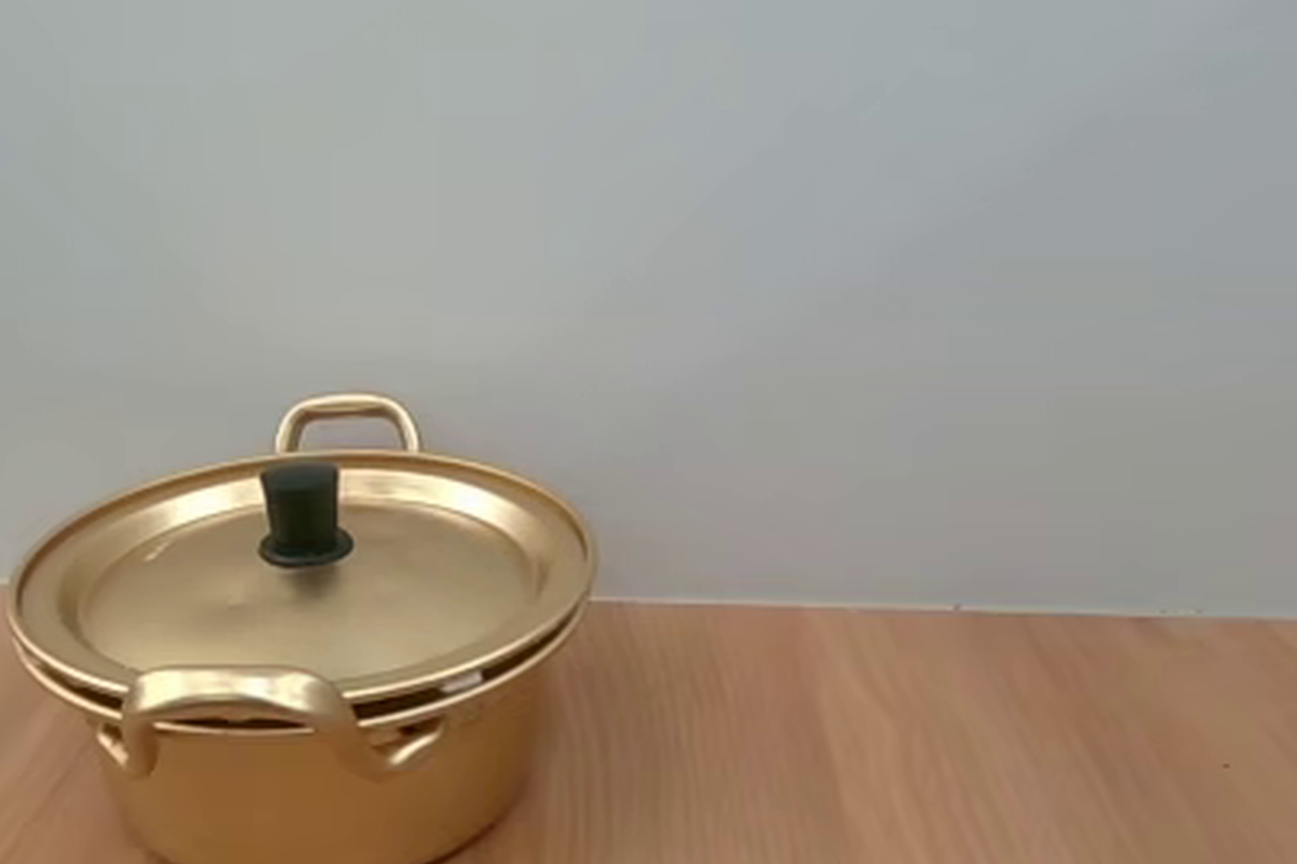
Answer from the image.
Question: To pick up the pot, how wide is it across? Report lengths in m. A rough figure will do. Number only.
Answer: 0.16

